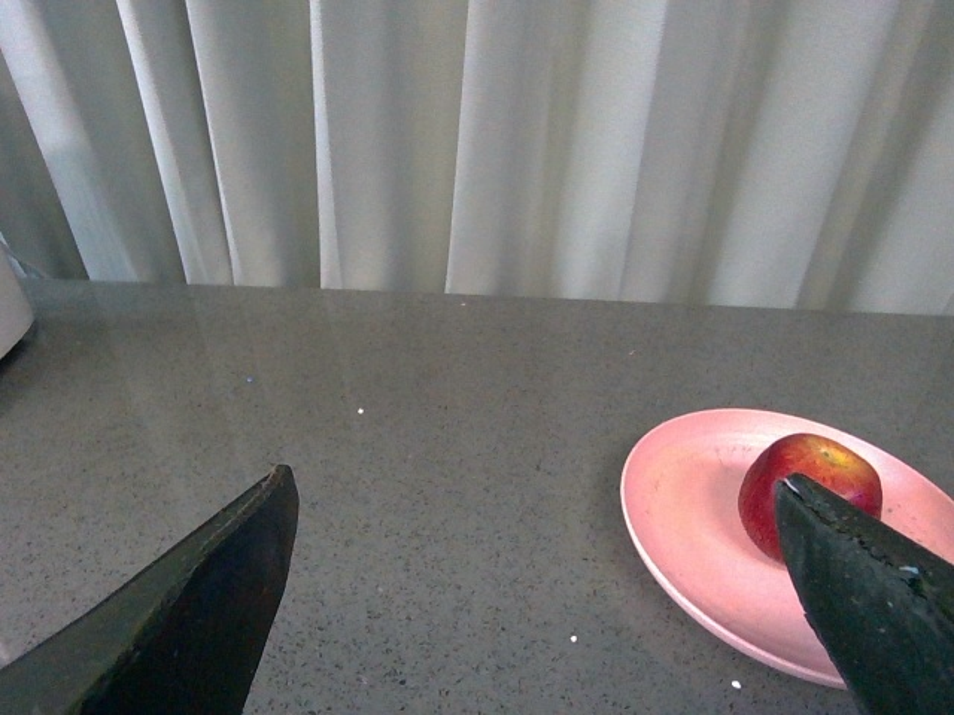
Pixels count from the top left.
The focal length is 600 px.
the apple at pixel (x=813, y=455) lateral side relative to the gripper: right
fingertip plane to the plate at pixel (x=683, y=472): 27.4 centimeters
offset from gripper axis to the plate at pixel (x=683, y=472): right 15.0 centimeters / down 22.7 centimeters
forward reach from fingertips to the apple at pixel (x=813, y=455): 20.9 centimeters
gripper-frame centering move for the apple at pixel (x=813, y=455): right 19.8 centimeters / down 15.9 centimeters
